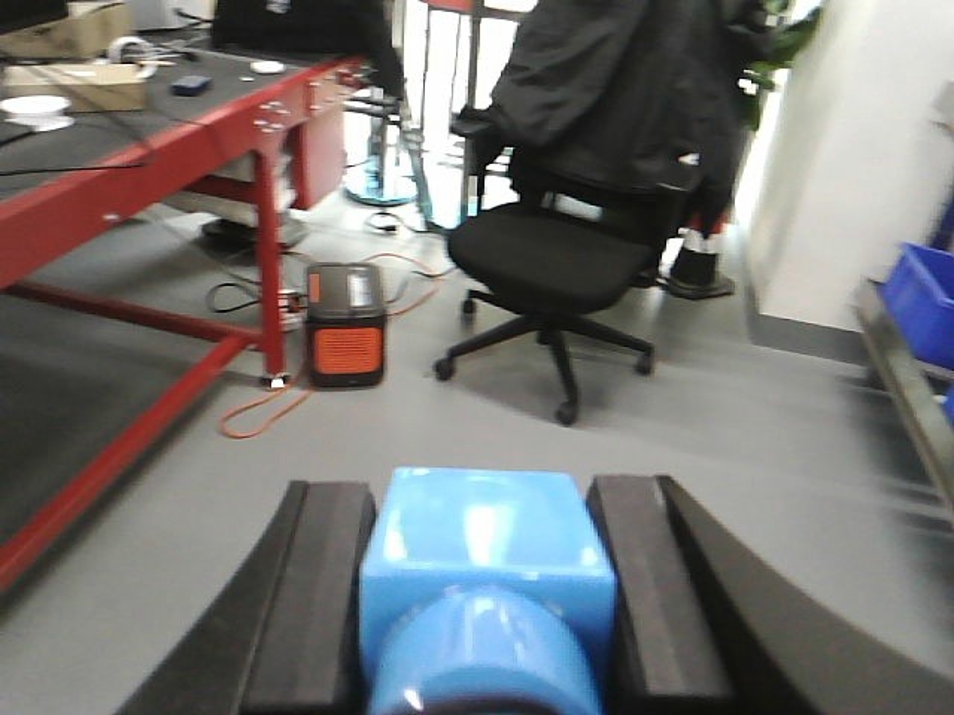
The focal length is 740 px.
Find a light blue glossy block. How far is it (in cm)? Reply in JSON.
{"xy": [455, 529], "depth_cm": 9.3}
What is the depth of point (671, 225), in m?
1.838
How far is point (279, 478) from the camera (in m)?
1.686
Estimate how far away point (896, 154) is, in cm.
195.4
